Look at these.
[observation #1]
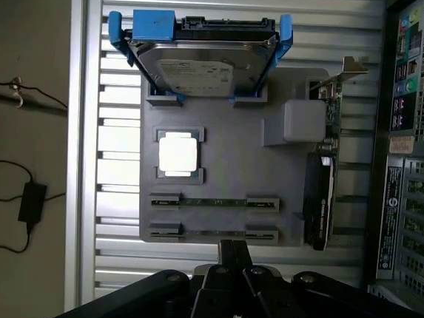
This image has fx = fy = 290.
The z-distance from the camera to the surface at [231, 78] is 25.9cm.
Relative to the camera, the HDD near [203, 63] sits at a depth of 22.1cm.
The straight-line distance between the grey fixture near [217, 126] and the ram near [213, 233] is 12.5cm.
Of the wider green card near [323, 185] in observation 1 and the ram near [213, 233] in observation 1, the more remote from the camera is the ram.
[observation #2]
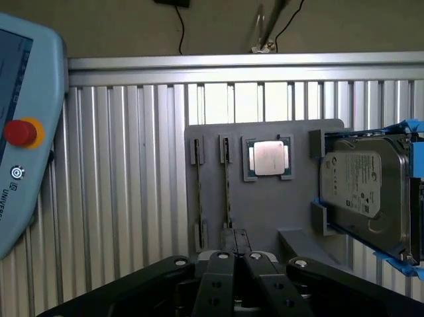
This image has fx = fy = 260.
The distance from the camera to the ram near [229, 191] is 33.5cm.
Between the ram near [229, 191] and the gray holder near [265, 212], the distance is 5.6cm.
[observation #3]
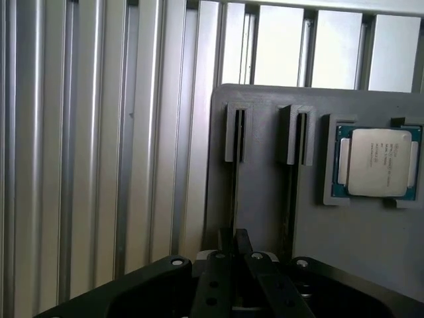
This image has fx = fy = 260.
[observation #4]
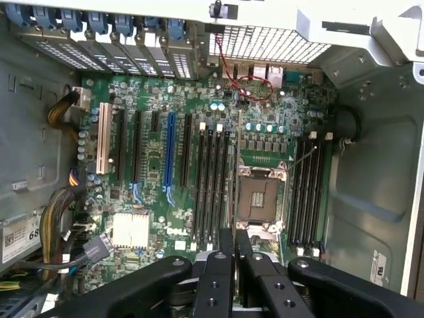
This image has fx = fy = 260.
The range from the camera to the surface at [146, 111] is 32.7cm.
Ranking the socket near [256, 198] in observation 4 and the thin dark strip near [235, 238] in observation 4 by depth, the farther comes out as the socket.
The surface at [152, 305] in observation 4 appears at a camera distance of 9.1cm.
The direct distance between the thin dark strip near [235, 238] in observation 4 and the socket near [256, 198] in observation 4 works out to 20.5cm.
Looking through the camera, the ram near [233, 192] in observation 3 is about 16.9cm away.
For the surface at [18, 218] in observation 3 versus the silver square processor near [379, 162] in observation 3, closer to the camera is the silver square processor near [379, 162] in observation 3.
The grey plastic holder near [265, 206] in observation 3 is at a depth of 17.5cm.
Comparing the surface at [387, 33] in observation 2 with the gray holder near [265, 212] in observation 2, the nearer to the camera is the gray holder near [265, 212] in observation 2.
